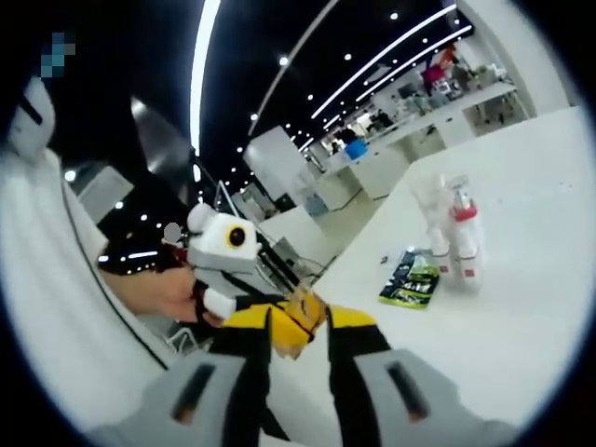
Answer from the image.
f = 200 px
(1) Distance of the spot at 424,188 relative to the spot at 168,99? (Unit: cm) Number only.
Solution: 277.1
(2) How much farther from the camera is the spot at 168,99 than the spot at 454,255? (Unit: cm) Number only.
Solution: 146.7
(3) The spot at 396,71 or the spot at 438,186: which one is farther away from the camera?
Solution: spot at 396,71
